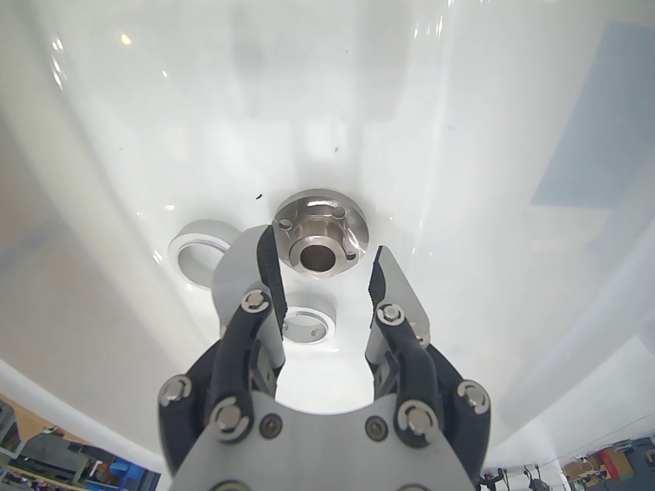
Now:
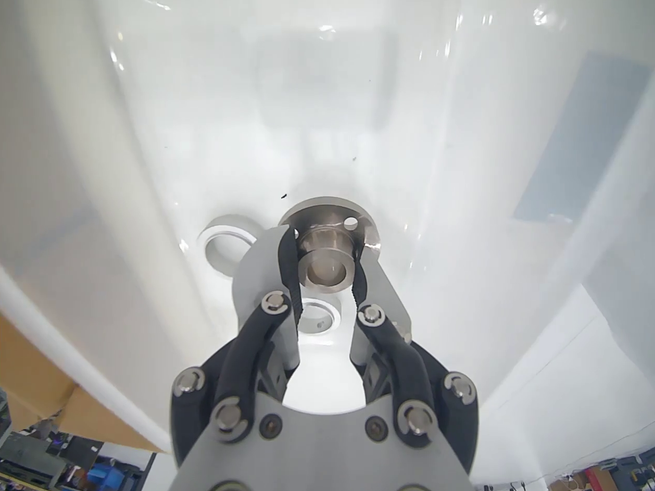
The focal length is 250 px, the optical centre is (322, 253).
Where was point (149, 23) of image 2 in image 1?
[84, 8]
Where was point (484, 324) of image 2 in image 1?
[496, 326]
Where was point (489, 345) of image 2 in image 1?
[502, 347]
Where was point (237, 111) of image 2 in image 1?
[194, 101]
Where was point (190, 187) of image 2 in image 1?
[155, 193]
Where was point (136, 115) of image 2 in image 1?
[84, 115]
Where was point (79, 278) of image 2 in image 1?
[49, 298]
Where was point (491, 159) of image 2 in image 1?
[503, 142]
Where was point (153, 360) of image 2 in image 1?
[144, 374]
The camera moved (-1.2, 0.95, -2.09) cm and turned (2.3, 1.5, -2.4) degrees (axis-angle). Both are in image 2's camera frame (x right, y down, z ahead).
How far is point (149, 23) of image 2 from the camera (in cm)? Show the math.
In image 1: (84, 8)
Lens distortion: too large to triangulate
Depth: about 10.8 cm
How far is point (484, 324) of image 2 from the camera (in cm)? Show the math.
In image 1: (496, 326)
Lens distortion: small
Without the rotation = (496, 326) rotated by (-2.3, -1.5, 2.4) degrees = (485, 343)
Parallax in y = 343 - 324 = 19 px
Pixels from centre = 343 - 253 = 90 px
Depth = (focal length * move down - pixels from centre * move ahead) / parallax = (250 * 0.95 - 90 * (-2.09)) / 19 = (237.5 - (-188.1)) / 19 = 425.6 / 19 = 22.4 cm
